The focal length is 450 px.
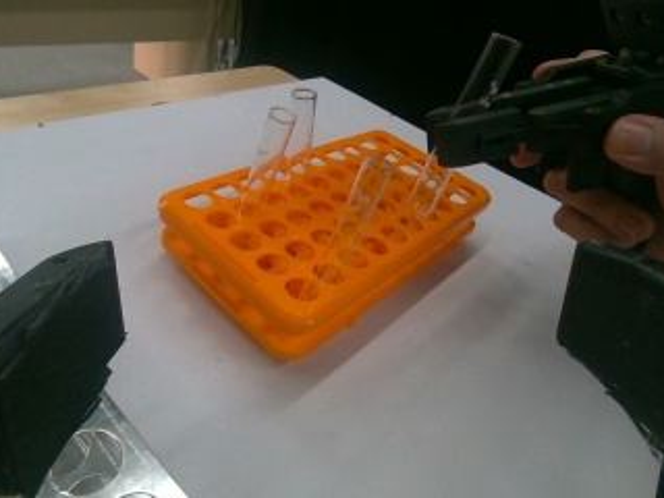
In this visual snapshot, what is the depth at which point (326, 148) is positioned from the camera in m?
0.366

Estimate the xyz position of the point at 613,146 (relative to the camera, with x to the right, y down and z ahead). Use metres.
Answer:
(0.123, -0.045, 0.208)

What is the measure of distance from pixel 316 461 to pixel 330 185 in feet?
0.599

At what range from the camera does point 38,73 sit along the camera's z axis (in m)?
1.905

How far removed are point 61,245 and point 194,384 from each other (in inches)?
5.23

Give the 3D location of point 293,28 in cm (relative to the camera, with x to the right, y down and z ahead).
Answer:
(-12.4, -70.6, 142.2)

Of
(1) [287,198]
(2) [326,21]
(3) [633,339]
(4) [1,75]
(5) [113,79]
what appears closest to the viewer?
(3) [633,339]

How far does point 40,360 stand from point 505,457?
248 millimetres

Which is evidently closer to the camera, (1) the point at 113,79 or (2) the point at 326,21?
(2) the point at 326,21

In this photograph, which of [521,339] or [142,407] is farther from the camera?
[521,339]

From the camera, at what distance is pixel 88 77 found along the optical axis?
2008 mm

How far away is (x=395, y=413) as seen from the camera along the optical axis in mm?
249

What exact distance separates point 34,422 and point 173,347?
0.616 feet

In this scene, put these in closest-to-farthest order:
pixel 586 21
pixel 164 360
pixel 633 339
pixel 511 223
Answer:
pixel 633 339 → pixel 164 360 → pixel 511 223 → pixel 586 21

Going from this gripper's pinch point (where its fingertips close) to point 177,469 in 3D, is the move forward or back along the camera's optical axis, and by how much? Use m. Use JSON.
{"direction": "forward", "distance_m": 0.078}

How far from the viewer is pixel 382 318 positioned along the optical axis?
30.4 cm

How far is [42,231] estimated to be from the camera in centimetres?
27.6

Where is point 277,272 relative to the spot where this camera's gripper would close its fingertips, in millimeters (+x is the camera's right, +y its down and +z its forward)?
(-31, 7, 135)

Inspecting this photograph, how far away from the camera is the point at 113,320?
8.1 centimetres

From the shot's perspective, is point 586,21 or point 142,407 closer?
point 142,407

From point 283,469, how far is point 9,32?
65.38 inches

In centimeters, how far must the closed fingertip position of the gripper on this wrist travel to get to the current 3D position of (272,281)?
12.3

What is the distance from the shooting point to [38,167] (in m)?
0.325

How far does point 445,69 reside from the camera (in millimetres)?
1188

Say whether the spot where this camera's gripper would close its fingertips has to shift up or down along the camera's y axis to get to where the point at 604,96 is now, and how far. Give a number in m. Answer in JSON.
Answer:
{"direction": "up", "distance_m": 0.077}

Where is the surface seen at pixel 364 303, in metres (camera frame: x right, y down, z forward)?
(0.019, 0.033, 0.274)

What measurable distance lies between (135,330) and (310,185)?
15.0 centimetres
